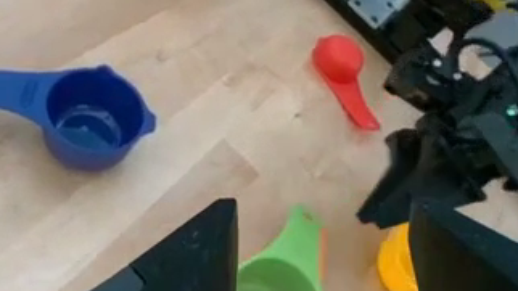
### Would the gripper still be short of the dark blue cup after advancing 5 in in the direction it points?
yes

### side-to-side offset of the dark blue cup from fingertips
left by 6.7 in

